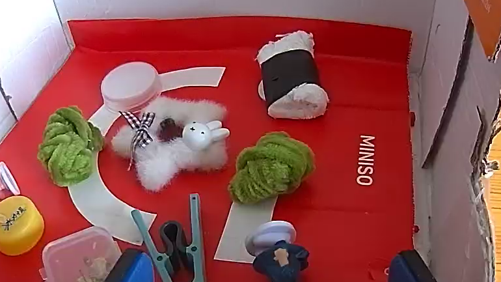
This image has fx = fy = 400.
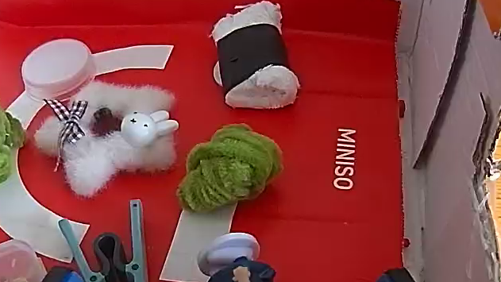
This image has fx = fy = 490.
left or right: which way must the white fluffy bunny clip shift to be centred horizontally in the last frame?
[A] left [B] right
[B]
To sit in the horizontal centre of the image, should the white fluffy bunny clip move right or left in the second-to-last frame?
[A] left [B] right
[B]
